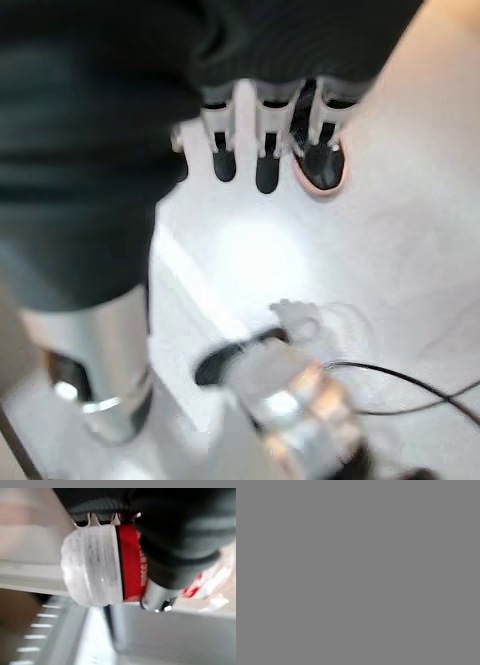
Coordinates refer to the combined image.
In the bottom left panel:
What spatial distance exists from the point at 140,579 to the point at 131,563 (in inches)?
0.56

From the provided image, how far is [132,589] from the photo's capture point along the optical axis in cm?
9.4

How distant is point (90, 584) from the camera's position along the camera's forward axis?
8.6 centimetres

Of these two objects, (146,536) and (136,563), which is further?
(136,563)

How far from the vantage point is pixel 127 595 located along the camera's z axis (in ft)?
0.317

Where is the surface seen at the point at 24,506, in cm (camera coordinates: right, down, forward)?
(-14.9, -11.9, 17.7)

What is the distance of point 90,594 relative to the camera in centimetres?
9.1

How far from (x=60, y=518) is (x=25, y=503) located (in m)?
0.054

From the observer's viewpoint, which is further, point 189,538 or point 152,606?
point 152,606

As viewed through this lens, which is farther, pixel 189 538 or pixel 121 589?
pixel 121 589

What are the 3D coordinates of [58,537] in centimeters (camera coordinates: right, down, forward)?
(-11.0, -8.0, 20.3)

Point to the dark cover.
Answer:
(176, 536)

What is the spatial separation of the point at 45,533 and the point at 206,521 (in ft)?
0.779

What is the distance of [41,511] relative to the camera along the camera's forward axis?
0.180 m

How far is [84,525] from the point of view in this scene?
123mm

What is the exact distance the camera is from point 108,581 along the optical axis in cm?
8.7

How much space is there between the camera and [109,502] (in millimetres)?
65

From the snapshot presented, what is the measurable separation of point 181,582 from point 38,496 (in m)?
0.223
